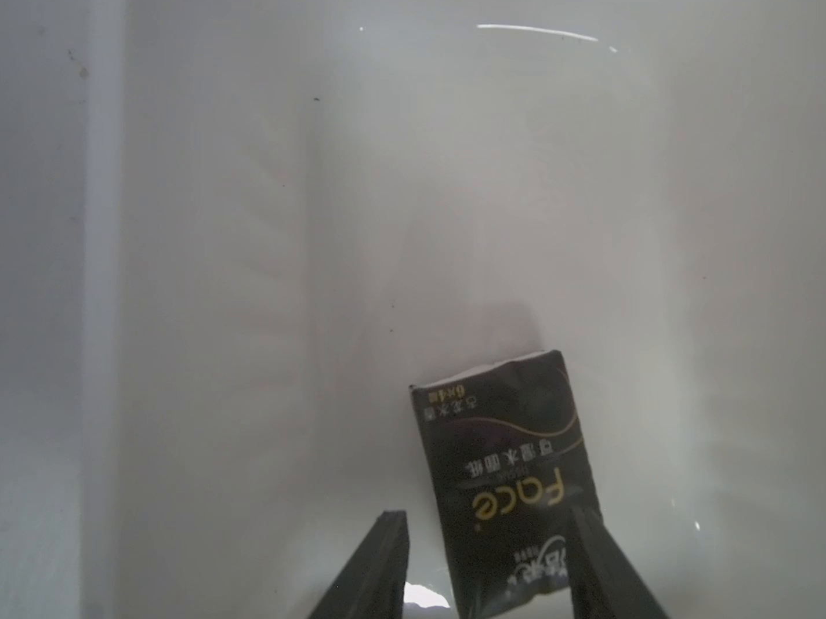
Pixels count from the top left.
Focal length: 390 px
How far are the pincers' tips from the ninth packet at (512,470)? -> 34 mm.
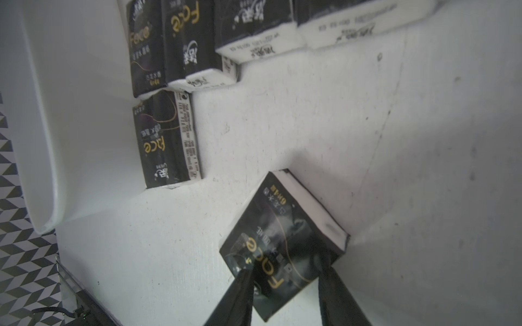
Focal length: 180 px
How far are the pincers' tips from the seventh packet at (282,226)? -> 30 mm.
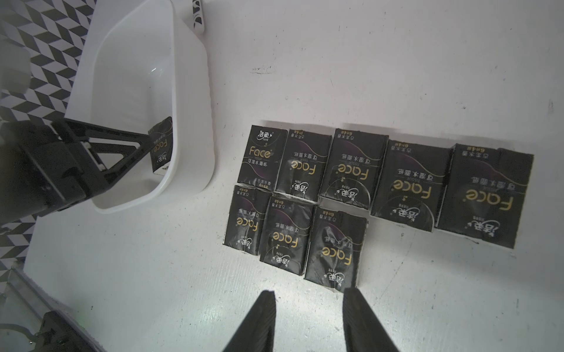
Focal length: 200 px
How far are the pincers' tips from the pocket tissues at (350,170)? -> 105 mm.
